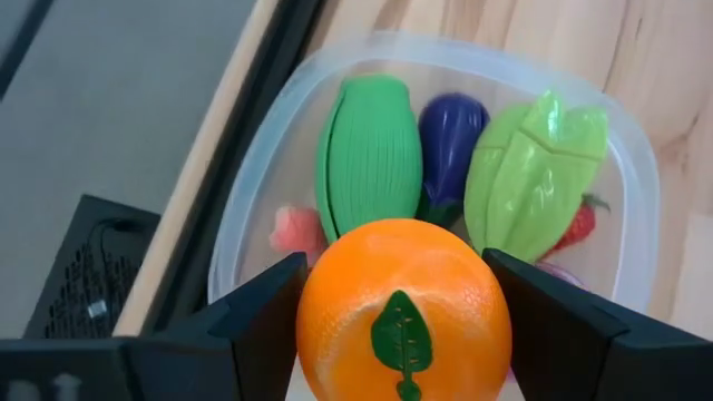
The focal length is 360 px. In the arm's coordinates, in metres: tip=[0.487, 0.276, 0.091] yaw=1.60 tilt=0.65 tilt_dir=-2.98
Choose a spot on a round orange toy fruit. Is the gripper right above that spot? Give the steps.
Round orange toy fruit: at (404, 338)
Where the gripper would land: (393, 267)
Gap right in the picture ≈ 0.002 m
Gap up in the picture ≈ -0.018 m
Picture right, in the arm's axes = (cos(yaw), sin(yaw)) = (cos(1.60), sin(1.60)) = (-0.029, 1.000)
Picture up, in the arm's axes = (-sin(yaw), cos(yaw)) = (-1.000, -0.029)
Move = gap right · picture right + gap up · picture up = 0.002 · (-0.029, 1.000) + (-0.018) · (-1.000, -0.029) = (0.018, 0.003) m
Goal = tip + move = (0.487, 0.276) + (0.018, 0.003) = (0.505, 0.279) m
Distance to move = √(0.018² + 0.003²) = 0.018 m
Lined up (within 0.02 m)? 0.018 < 0.02, so yes
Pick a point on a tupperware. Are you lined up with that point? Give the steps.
Tupperware: at (441, 66)
Where the gripper would land: (393, 267)
Gap right in the picture ≈ 0.030 m
Gap up in the picture ≈ 0.125 m
Picture right, in the arm's axes = (cos(yaw), sin(yaw)) = (cos(1.60), sin(1.60)) = (-0.029, 1.000)
Picture up, in the arm's axes = (-sin(yaw), cos(yaw)) = (-1.000, -0.029)
Move = gap right · picture right + gap up · picture up = 0.030 · (-0.029, 1.000) + 0.125 · (-1.000, -0.029) = (-0.126, 0.026) m
Goal = tip + move = (0.487, 0.276) + (-0.126, 0.026) = (0.361, 0.302) m
Distance to move = √((-0.126)² + 0.026²) = 0.129 m
Lined up (within 0.02 m)? 0.129 ≥ 0.02, so no
